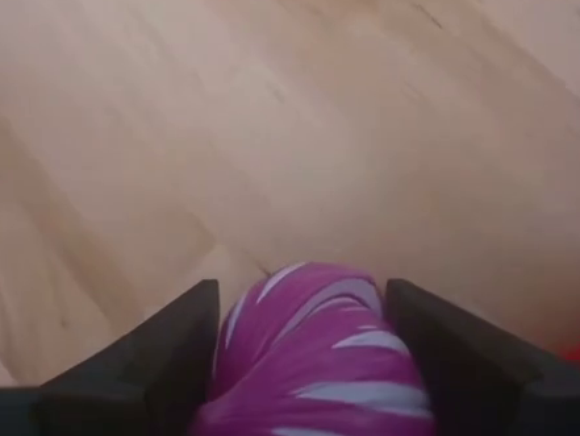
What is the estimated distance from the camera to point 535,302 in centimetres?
10.8

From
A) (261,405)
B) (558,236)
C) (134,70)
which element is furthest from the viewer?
(134,70)

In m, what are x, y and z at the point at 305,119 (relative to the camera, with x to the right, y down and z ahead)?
(0.004, -0.028, 0.122)

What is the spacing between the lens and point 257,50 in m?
0.125

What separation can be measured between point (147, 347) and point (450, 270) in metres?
0.079

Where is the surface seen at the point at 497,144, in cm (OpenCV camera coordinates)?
(5.2, -1.9, 11.0)

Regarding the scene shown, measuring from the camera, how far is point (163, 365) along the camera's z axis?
6.2 cm

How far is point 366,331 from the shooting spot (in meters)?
0.085

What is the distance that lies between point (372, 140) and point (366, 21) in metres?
0.032

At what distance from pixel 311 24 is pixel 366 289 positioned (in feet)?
0.247

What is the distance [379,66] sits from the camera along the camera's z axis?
0.384 feet

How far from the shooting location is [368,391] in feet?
0.252

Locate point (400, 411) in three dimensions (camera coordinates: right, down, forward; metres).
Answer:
(0.020, 0.035, 0.077)

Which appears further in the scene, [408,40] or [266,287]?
[408,40]

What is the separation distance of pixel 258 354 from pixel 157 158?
7.7 centimetres

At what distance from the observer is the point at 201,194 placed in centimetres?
13.0

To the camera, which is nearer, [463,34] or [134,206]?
[463,34]

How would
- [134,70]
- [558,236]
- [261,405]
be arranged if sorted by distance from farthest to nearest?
[134,70], [558,236], [261,405]

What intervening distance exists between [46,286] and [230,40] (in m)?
0.104

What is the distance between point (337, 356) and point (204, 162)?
7.4 cm

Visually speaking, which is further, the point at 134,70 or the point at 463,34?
the point at 134,70

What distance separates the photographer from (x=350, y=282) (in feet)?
0.313

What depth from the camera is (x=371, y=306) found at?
9.7cm
